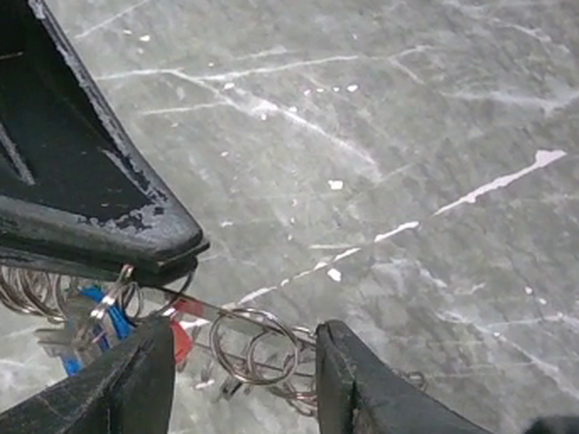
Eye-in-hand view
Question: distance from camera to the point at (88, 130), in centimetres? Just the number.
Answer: 15.1

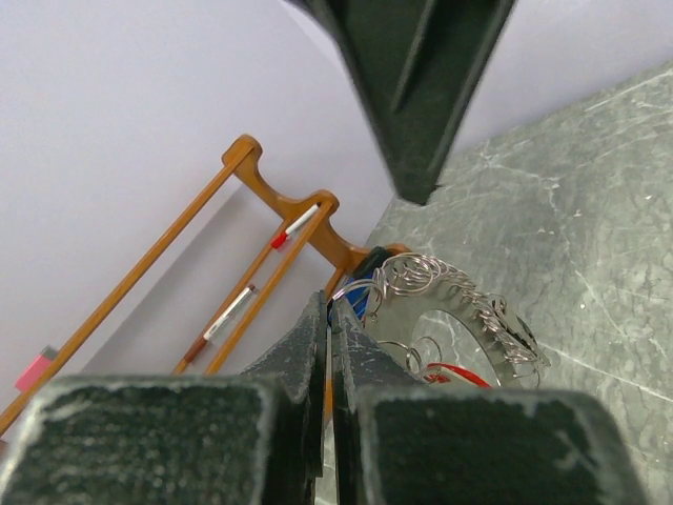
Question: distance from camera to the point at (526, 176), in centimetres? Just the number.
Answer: 57.8

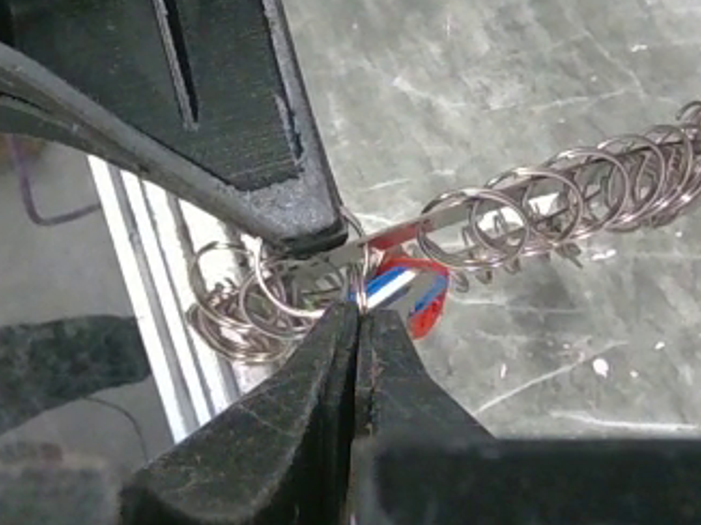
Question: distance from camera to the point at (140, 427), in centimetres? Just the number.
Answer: 49.2

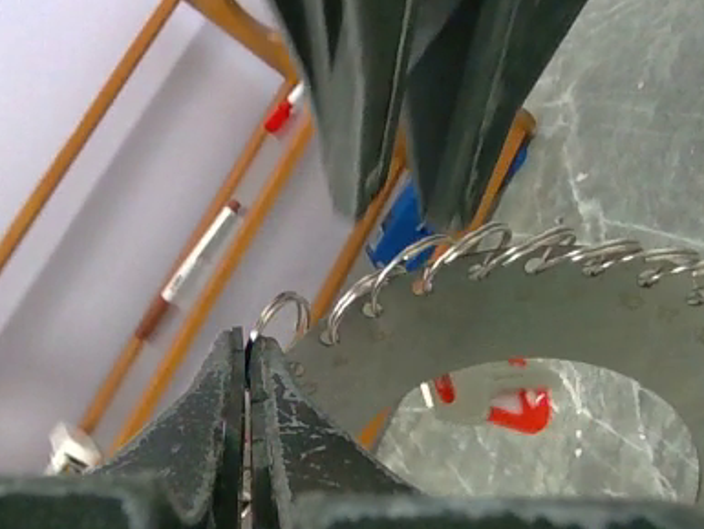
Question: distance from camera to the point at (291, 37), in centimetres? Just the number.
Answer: 17.9

